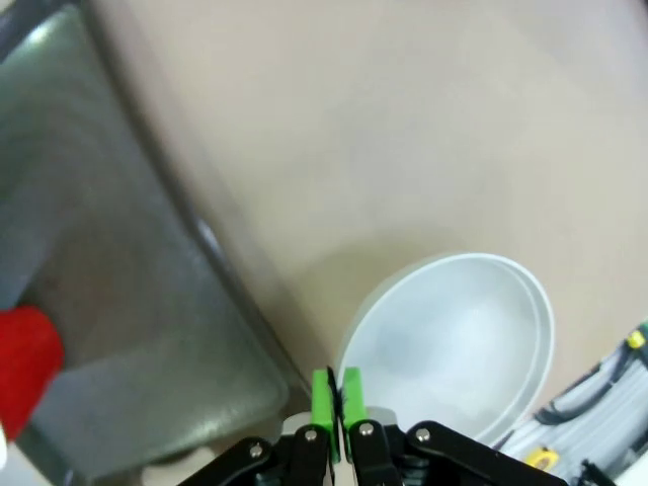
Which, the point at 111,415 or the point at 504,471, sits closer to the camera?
the point at 504,471

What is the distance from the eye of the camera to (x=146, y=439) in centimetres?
24.4

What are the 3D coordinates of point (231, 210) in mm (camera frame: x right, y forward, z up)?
(-53, 224, 25)

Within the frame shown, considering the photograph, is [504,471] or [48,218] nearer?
[504,471]

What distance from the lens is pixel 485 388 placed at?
0.172 meters

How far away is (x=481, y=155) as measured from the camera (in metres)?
0.240

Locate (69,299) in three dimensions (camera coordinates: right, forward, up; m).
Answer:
(-0.168, 0.209, -0.033)

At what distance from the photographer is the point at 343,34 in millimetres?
213

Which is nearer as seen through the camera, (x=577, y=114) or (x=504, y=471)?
(x=504, y=471)

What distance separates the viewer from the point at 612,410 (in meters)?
0.534

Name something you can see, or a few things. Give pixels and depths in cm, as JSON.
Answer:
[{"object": "tray", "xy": [122, 294], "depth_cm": 21.5}]

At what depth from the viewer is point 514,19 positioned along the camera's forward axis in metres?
0.217

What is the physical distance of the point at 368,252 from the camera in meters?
0.246

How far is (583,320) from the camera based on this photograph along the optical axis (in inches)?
11.39

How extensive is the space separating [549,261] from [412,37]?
0.210 m

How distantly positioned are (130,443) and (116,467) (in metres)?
0.038

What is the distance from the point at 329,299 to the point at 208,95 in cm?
15.5

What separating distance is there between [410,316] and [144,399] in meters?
0.200
